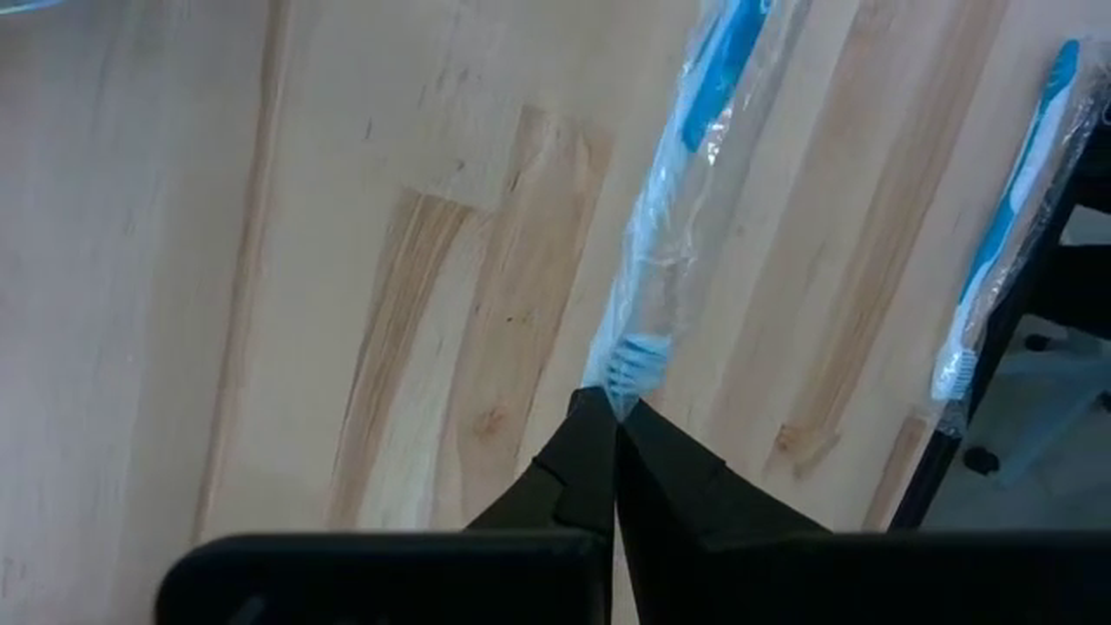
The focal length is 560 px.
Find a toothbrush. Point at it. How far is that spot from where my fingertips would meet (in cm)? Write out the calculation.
Where the fingertips would meet: pixel (612, 416), depth ≈ 11.0 cm
Toothbrush: pixel (955, 367), depth ≈ 29.9 cm
Forward = object depth - fingertip depth = 29.9 - 11.0 = 18.9 cm
Right of the fingertips ≈ 20.2 cm
Down from the fingertips ≈ 0.8 cm
Distance = sqrt(forward^2 + right^2 + down^2) = sqrt(18.9^2 + 20.2^2 + 0.8^2) = 27.7 cm
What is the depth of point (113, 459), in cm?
25.1
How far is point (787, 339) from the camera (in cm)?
28.9
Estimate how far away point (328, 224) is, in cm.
24.0
